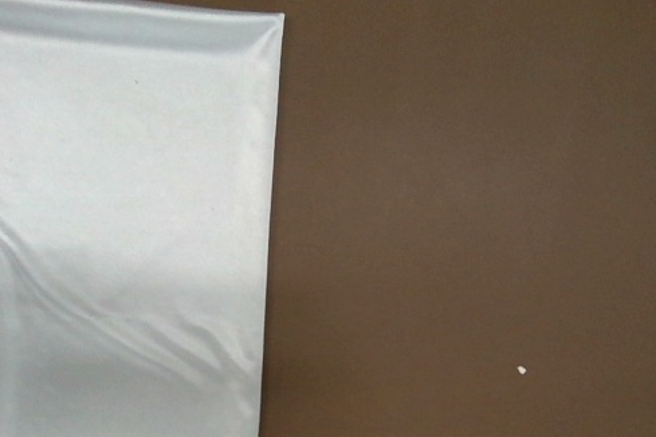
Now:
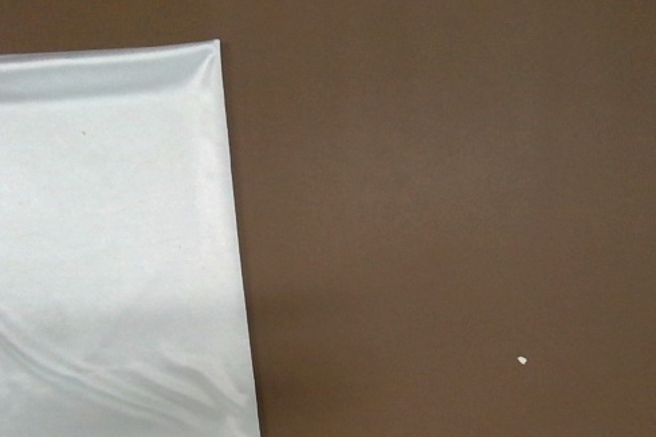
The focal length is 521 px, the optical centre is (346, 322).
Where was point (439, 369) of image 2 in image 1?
[442, 366]
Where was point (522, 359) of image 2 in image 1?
[522, 370]
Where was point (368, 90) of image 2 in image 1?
[419, 87]
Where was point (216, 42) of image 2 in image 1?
[281, 15]
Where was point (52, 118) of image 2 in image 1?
[108, 62]
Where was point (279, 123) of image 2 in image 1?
[329, 105]
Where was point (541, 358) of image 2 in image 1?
[540, 371]
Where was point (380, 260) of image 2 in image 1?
[403, 253]
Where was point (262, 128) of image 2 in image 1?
[311, 106]
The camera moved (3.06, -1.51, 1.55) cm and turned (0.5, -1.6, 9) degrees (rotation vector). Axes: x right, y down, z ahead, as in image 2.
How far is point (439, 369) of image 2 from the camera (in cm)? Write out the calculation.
In image 1: (442, 366)
Lens distortion: small
Without the rotation = (442, 366) rotated by (-0.5, 1.6, -9) degrees = (463, 354)
Parallax in x = 463 - 439 = 24 px
Pixels from centre = 463 - 346 = 117 px
Depth = (focal length * move right - pixels from centre * move ahead) / parallax = (521 * 3.06 - 117 * 1.55) / 24 = (1594.26 - 181.35) / 24 = 1412.91 / 24 = 58.9 cm
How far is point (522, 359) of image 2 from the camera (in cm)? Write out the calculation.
In image 1: (522, 370)
Lens distortion: small
Without the rotation = (522, 370) rotated by (-0.5, 1.6, -9) degrees = (544, 345)
Parallax in x = 544 - 522 = 22 px
Pixels from centre = 544 - 346 = 198 px
Depth = (focal length * move right - pixels from centre * move ahead) / parallax = (521 * 3.06 - 198 * 1.55) / 22 = (1594.26 - 306.9) / 22 = 1287.36 / 22 = 58.5 cm
